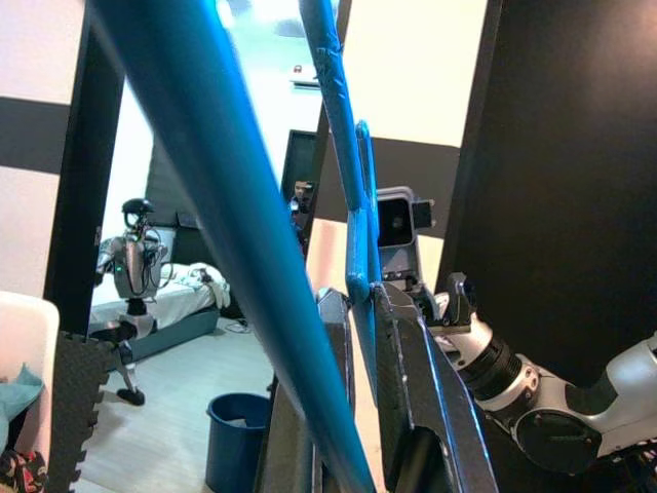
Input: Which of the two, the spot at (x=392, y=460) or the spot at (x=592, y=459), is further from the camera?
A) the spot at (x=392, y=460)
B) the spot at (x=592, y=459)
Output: B
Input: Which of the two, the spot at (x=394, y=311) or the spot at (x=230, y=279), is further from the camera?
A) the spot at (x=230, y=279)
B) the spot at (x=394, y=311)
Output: B
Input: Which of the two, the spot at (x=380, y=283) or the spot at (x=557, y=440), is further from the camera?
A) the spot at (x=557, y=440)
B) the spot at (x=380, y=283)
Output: A
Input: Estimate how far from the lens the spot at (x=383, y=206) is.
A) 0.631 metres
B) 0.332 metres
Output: B
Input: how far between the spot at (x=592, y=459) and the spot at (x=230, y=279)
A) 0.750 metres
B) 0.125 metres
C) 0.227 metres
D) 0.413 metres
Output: D
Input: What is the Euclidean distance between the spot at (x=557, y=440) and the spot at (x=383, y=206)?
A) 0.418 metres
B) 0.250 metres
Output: B
